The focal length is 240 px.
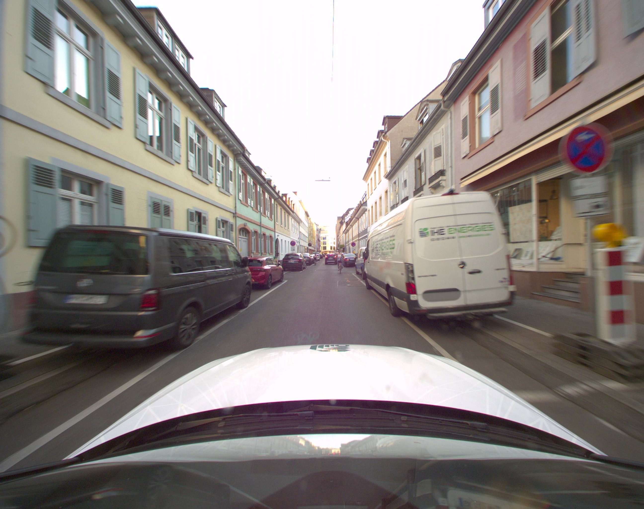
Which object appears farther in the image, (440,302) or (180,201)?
(180,201)

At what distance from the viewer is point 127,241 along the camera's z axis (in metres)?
3.44

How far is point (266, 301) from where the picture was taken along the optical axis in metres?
7.95

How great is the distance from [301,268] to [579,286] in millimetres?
18097

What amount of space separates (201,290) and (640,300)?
781 cm

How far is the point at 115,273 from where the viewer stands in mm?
3290

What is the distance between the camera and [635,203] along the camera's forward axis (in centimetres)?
498

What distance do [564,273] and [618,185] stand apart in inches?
90.6

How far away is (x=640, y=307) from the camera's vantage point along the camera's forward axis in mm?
4244

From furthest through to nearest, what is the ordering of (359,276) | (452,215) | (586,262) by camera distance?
(359,276), (586,262), (452,215)

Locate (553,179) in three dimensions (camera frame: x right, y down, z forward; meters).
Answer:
(6.18, -1.98, 6.57)

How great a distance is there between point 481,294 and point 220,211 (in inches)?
514

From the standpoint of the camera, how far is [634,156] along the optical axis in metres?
4.95

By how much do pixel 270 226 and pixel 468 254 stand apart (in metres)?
22.5

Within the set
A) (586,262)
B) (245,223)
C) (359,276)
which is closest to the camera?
(586,262)

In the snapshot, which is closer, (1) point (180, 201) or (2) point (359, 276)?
(1) point (180, 201)

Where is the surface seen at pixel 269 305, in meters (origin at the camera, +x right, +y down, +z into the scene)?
(-1.73, 1.56, 7.33)

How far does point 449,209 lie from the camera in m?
4.49

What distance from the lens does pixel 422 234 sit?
447 cm

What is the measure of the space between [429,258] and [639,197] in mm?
4878

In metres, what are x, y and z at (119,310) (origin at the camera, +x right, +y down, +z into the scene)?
(-2.85, 0.78, 3.31)

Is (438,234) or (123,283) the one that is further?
(438,234)

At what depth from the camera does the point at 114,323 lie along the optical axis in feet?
10.6
